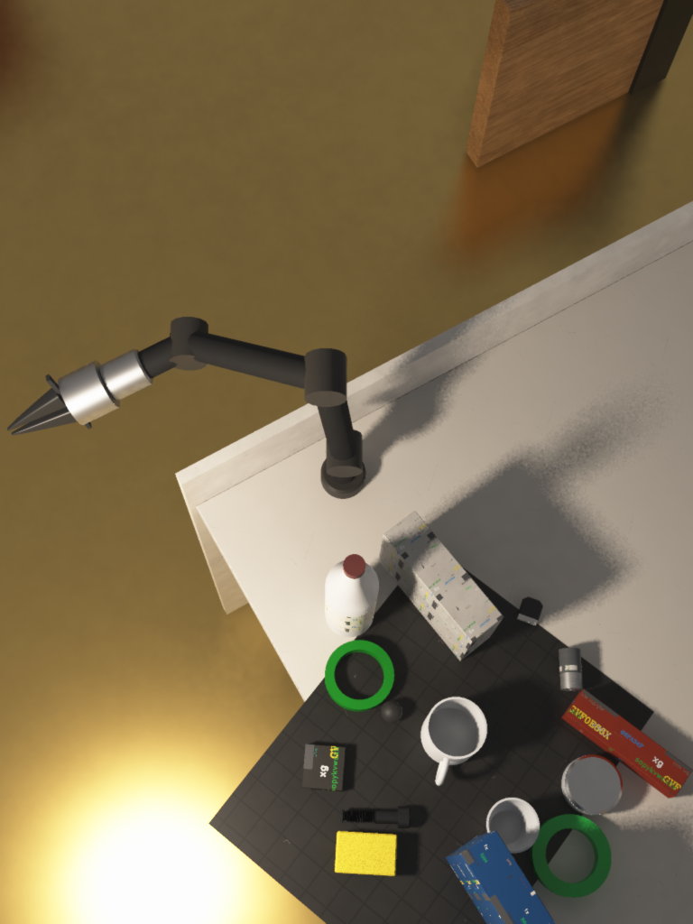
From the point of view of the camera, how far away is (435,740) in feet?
5.977

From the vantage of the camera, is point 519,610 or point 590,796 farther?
point 519,610

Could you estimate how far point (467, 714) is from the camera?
182.7cm

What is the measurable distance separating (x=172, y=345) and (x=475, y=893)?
0.866 m

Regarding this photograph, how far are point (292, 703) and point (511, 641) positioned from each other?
0.883m

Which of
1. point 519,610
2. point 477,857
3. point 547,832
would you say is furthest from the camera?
point 519,610

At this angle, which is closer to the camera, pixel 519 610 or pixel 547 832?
pixel 547 832

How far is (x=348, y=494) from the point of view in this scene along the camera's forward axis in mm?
1928

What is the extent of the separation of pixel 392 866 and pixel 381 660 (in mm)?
296

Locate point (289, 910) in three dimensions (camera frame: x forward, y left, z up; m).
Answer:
(2.501, 0.118, -0.924)

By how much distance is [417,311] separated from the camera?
295.5 centimetres

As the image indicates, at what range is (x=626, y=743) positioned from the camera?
1.790 m

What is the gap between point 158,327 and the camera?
292.8 cm

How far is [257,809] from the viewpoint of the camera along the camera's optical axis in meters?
1.788

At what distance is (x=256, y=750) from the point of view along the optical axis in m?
2.606

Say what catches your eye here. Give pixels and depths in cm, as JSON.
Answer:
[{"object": "mug", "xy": [453, 733], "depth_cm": 182.6}, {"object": "box", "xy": [438, 586], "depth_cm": 174.5}]

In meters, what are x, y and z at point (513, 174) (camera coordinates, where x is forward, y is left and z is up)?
(3.087, -0.425, 0.730)

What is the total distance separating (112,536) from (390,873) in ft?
4.128
